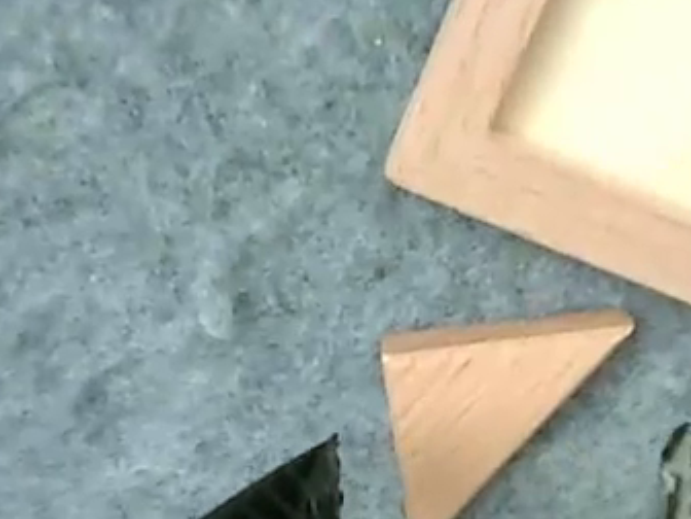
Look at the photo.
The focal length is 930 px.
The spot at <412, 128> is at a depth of 4.7 in.
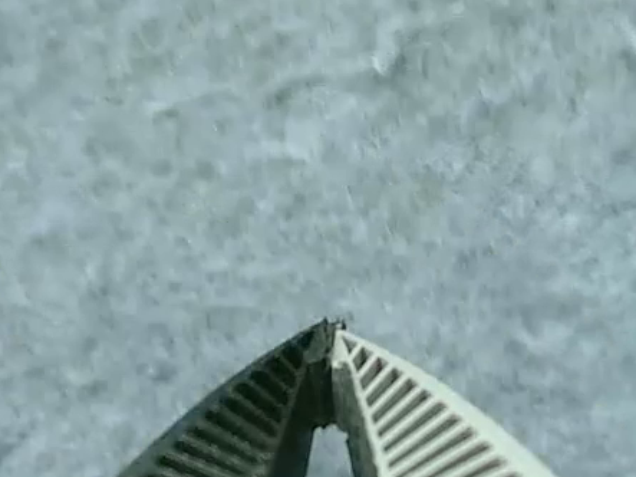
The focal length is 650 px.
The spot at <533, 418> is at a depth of 5.1 in.
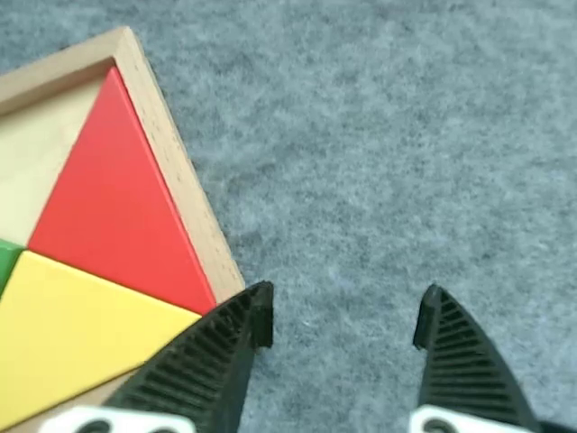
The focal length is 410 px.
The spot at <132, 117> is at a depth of 5.5 in.
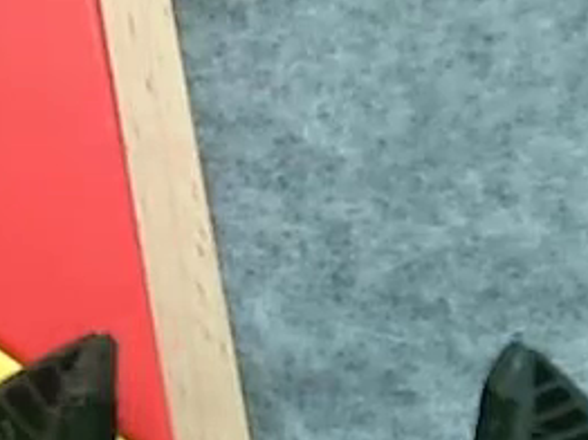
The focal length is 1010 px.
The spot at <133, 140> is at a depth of 5.2 in.
